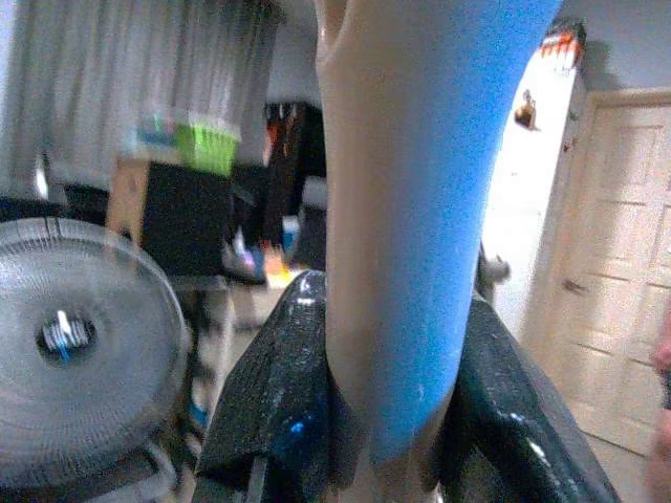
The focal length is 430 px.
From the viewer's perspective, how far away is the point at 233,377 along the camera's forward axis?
0.07 meters

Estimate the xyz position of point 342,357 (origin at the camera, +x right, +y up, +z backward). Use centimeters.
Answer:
(0.0, -1.5, -6.0)

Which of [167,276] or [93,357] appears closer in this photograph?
[93,357]

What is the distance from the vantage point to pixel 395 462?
65 mm

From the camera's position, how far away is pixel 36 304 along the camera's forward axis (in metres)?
0.74

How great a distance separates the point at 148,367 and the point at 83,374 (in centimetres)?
11.7

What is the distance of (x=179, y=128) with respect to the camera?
1125 mm

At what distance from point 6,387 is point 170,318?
0.29m

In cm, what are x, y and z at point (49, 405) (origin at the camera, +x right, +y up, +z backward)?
(-49.4, -26.3, -71.6)

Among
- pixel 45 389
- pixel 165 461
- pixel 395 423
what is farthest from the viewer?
pixel 165 461

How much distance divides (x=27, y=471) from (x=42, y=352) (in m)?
0.19

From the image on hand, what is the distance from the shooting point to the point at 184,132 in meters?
1.12

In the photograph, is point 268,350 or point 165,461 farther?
point 165,461

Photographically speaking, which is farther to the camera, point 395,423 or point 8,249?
point 8,249

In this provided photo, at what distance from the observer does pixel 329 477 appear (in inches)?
2.45

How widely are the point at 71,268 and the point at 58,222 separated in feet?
1.22

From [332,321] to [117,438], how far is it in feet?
2.96

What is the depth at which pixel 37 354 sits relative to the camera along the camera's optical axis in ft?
2.33

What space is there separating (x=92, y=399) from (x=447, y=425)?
34.06 inches

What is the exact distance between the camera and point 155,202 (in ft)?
3.36

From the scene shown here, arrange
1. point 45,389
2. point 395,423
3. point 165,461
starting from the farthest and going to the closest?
point 165,461 > point 45,389 > point 395,423

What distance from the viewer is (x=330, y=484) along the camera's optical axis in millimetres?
65

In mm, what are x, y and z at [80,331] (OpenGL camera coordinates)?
(-469, -146, -760)
